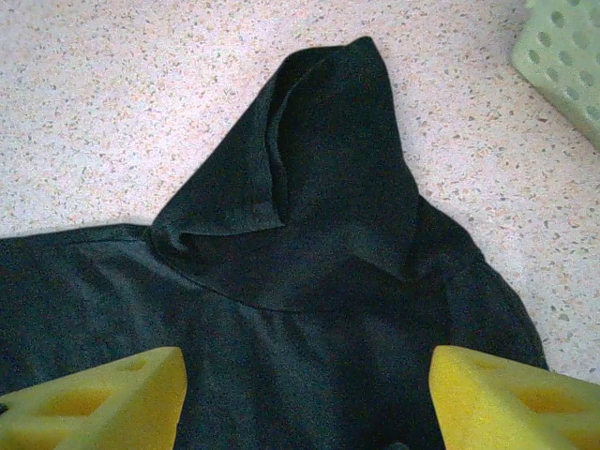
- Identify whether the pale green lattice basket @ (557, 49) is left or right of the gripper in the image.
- Right
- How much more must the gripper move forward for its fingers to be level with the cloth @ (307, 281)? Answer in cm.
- 12.1 cm
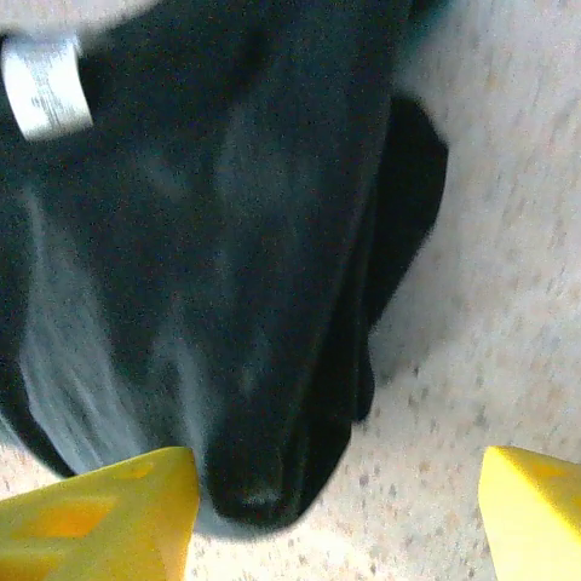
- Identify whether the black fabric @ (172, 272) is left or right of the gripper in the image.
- Left
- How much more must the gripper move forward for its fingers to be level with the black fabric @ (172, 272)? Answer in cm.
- 4.5 cm
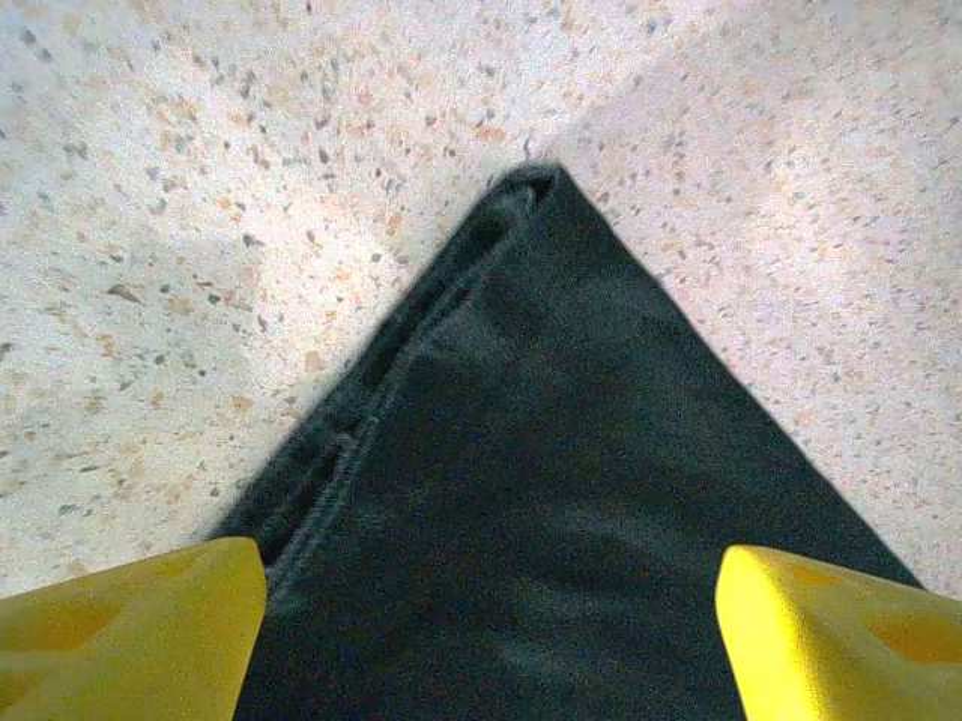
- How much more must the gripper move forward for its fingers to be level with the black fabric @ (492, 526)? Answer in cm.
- 5.1 cm
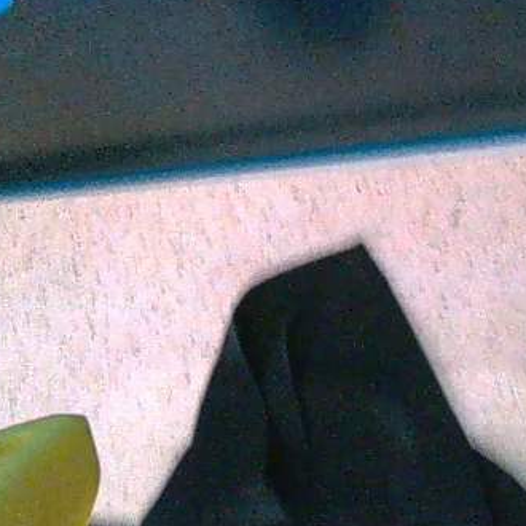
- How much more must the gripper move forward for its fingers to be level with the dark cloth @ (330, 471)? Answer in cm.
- 14.5 cm
